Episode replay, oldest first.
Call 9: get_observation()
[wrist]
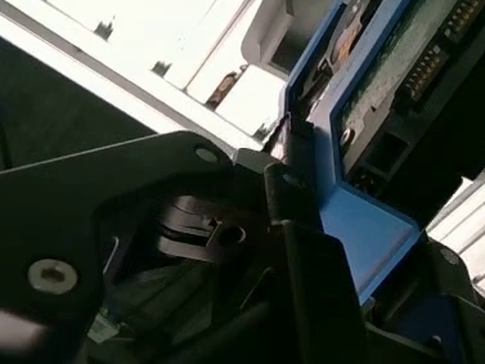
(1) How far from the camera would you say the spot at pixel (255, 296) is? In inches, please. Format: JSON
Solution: {"answer_in": 3.7}
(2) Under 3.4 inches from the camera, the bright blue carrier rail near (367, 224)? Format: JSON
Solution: {"answer": false}
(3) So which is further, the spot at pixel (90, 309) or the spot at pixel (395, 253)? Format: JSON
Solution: {"answer": "spot at pixel (395, 253)"}
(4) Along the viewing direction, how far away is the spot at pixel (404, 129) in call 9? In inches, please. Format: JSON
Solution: {"answer_in": 4.6}
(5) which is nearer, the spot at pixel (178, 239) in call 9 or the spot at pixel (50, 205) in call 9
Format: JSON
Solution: {"answer": "spot at pixel (50, 205) in call 9"}
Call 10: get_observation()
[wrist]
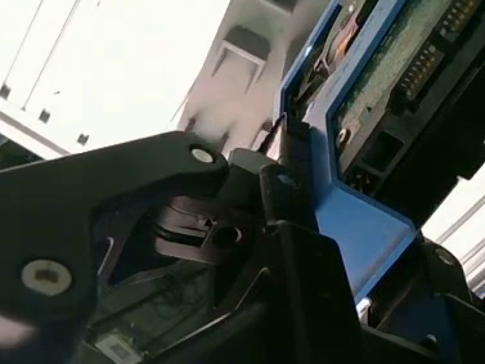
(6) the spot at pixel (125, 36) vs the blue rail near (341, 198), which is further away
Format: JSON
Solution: {"answer": "spot at pixel (125, 36)"}
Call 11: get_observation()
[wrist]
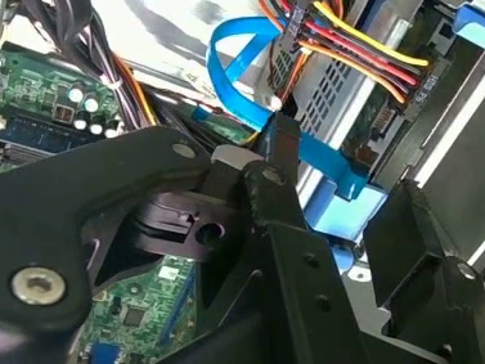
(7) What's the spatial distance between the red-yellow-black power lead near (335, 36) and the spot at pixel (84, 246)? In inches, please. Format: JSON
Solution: {"answer_in": 4.6}
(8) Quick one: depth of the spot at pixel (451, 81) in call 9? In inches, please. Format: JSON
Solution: {"answer_in": 4.3}
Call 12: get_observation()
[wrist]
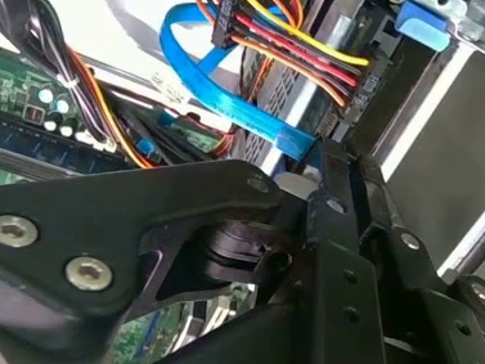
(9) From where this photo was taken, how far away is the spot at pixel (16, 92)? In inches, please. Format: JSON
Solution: {"answer_in": 12.3}
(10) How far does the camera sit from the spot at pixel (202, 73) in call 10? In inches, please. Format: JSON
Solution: {"answer_in": 18.2}
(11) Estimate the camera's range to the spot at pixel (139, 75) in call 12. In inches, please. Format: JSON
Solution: {"answer_in": 12.7}
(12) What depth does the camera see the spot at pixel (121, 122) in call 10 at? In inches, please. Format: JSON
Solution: {"answer_in": 20.0}
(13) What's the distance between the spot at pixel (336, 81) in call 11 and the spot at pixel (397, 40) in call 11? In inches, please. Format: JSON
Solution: {"answer_in": 1.6}
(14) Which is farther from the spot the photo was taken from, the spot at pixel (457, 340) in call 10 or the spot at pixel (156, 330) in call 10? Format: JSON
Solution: {"answer": "spot at pixel (156, 330) in call 10"}
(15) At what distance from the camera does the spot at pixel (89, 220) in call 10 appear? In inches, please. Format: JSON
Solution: {"answer_in": 3.4}
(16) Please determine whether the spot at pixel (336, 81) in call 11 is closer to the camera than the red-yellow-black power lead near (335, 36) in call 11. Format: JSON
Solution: {"answer": false}
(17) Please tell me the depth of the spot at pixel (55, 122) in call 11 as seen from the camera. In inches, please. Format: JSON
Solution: {"answer_in": 12.7}
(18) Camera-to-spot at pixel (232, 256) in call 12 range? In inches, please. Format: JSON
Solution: {"answer_in": 4.6}
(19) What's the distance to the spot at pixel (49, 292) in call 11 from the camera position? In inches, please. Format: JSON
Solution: {"answer_in": 2.8}
